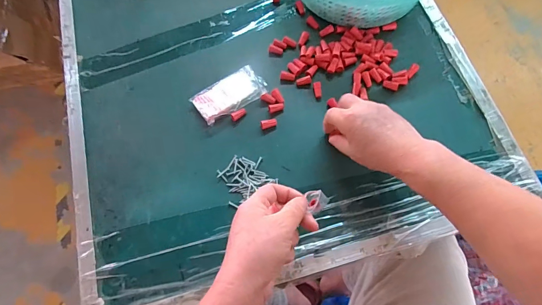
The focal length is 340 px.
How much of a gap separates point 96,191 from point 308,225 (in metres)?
0.299

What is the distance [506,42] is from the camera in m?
1.437

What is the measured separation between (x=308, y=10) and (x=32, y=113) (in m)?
1.283

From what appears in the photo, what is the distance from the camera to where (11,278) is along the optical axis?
1.139m

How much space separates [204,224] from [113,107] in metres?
0.230

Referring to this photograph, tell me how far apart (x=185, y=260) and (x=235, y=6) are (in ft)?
1.362

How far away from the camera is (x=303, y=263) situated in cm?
42.7

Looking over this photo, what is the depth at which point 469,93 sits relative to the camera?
0.509 m

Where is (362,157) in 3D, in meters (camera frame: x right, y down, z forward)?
(0.108, 0.006, 0.407)

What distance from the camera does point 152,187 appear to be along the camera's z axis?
1.541 feet

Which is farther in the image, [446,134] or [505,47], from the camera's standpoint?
[505,47]

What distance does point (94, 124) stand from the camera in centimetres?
50.7

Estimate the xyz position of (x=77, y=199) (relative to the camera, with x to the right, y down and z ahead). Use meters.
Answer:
(-0.260, 0.063, 0.463)

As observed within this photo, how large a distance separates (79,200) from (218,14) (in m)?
0.361

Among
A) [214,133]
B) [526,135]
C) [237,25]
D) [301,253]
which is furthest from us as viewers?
[526,135]

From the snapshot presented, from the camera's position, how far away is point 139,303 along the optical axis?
415 millimetres

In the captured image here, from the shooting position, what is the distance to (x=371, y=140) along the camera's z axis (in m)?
0.392

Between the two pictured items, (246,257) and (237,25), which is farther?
(237,25)

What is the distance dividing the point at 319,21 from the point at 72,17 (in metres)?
0.418

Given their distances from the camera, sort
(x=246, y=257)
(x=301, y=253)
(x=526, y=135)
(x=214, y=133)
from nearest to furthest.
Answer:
(x=246, y=257) → (x=301, y=253) → (x=214, y=133) → (x=526, y=135)

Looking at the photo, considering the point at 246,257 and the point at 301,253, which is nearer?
the point at 246,257

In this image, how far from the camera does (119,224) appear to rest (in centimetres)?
44.9

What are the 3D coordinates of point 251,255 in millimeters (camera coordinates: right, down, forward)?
(-17, 89, 298)
